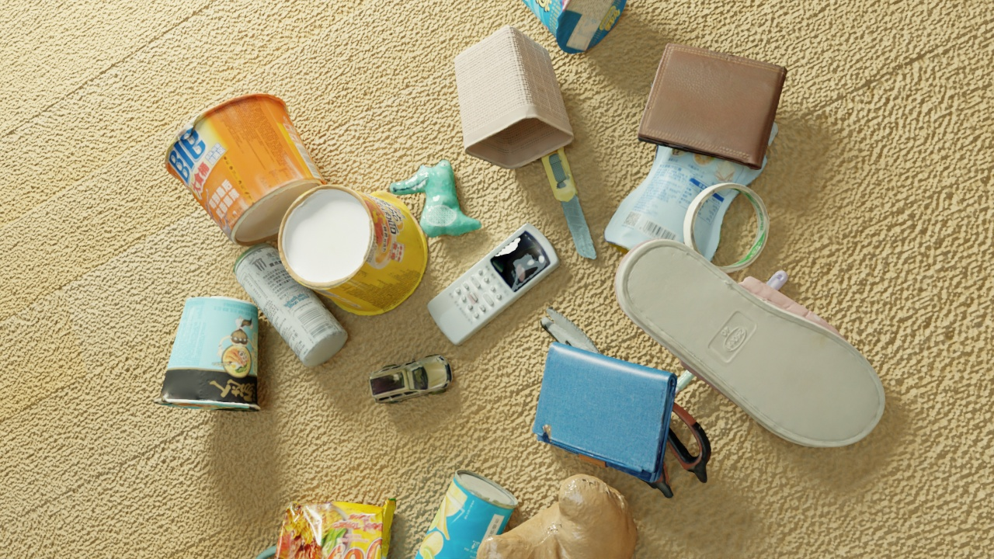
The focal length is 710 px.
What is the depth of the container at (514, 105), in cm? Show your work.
Endpoints: (488, 36), (527, 164)
Real size ≈ 13.9 cm
Size in pixels = √((527 − 488)² + (164 − 36)²) = 134 px
Depth = focal length × real size ÷ size in pixels = 710 × 13.9 ÷ 134 = 73.6 cm
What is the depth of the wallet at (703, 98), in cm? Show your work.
Endpoints: (650, 88), (775, 120)
Real size ≈ 12.4 cm
Size in pixels = √((775 − 650)² + (120 − 88)²) = 129 px
Depth = focal length × real size ÷ size in pixels = 710 × 12.4 ÷ 129 = 68.2 cm
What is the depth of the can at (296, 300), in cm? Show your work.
Endpoints: (245, 250), (332, 356)
Real size ≈ 15.5 cm
Size in pixels = √((332 − 245)² + (356 − 250)²) = 137 px
Depth = focal length × real size ÷ size in pixels = 710 × 15.5 ÷ 137 = 80.3 cm
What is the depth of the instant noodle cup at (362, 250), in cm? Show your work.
Endpoints: (278, 250), (428, 250)
Real size ≈ 16.1 cm
Size in pixels = 428 − 278 = 150 px
Depth = focal length × real size ÷ size in pixels = 710 × 16.1 ÷ 150 = 76.2 cm
